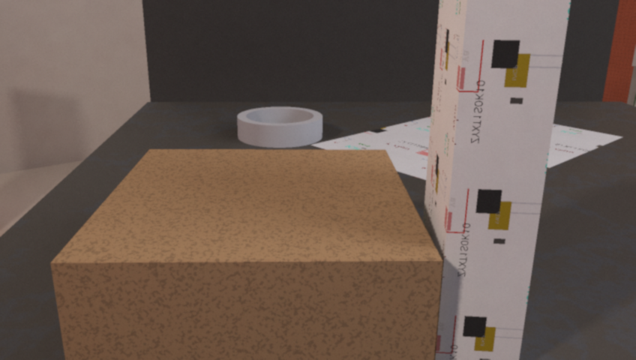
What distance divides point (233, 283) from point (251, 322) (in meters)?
0.020

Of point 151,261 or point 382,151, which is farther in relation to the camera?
point 382,151

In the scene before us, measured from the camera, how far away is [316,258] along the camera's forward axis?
0.793 ft

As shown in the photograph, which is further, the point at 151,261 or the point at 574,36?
the point at 574,36

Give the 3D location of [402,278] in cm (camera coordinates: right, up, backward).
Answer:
(3.5, -4.1, -24.5)

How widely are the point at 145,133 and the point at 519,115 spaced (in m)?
0.519

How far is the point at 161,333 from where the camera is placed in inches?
9.82

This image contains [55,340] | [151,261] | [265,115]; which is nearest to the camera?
[151,261]

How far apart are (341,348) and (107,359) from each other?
0.102 m

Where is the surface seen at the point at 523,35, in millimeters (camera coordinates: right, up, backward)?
(77, 54, -220)

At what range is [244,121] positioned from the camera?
62.7cm

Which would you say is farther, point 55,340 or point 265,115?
point 265,115

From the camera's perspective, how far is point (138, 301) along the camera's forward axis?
24.4 centimetres

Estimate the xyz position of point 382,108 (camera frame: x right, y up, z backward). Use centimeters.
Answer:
(8.9, 10.0, -81.4)

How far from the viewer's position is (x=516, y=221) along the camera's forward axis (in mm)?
244

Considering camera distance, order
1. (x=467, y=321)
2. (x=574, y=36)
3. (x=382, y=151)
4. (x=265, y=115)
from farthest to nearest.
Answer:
1. (x=574, y=36)
2. (x=265, y=115)
3. (x=382, y=151)
4. (x=467, y=321)

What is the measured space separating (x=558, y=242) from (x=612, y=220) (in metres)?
0.070

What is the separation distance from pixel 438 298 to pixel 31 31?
2.579m

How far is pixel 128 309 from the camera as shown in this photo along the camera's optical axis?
0.804ft

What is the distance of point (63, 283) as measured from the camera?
0.240 meters

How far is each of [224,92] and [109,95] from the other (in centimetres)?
195.4

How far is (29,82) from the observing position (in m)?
2.459

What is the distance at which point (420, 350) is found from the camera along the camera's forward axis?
0.256 meters
